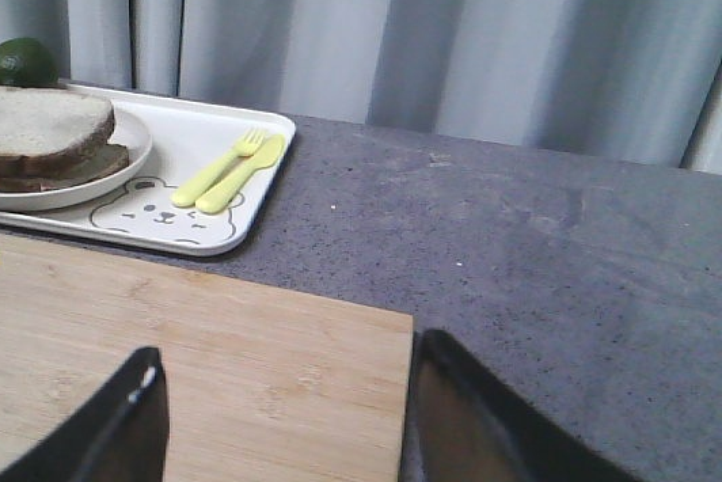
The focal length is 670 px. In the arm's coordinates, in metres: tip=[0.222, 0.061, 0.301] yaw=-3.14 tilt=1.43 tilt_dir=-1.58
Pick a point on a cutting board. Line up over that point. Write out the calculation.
Cutting board: at (289, 380)
Spot straight below the gripper: below the image
Gap right in the image ≈ 0.004 m
Gap up in the image ≈ 0.187 m
Image right, in the arm's axes = (cos(yaw), sin(yaw)) = (cos(-3.14), sin(-3.14)) = (-1.000, -0.002)
Image up, in the arm's axes = (-sin(yaw), cos(yaw)) = (0.002, -1.000)
Move = gap right * image right + gap up * image up = 0.004 * (-1.000, -0.002) + 0.187 * (0.002, -1.000) = (-0.004, -0.187) m
New position = tip + move = (0.222, 0.061) + (-0.004, -0.187) = (0.218, -0.126) m
Distance to move = sqrt((-0.004)^2 + (-0.187)^2) = 0.187 m
Lined up to begin with (within 0.02 m)? 0.187 >= 0.02, so no
